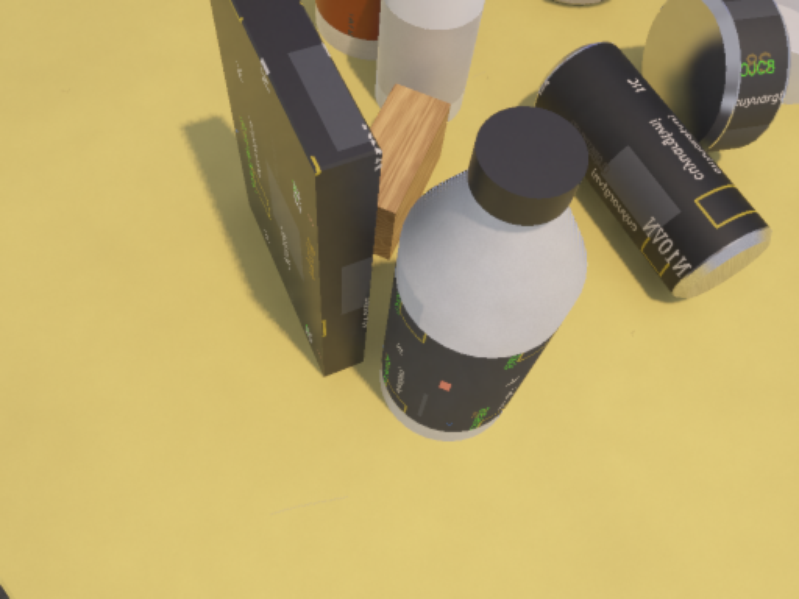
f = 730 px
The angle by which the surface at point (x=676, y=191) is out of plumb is 60°.
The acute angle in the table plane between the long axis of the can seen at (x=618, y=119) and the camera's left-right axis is 62°.
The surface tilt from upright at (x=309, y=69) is 90°.
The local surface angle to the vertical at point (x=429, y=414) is 0°.
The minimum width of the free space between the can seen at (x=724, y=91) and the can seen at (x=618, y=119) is 0.5 cm.
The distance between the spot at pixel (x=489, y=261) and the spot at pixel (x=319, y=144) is 5.8 cm.
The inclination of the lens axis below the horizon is 63°.
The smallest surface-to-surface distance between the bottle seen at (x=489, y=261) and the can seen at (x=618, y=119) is 8.3 cm.
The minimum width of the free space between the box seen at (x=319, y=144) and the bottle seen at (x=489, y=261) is 0.8 cm.
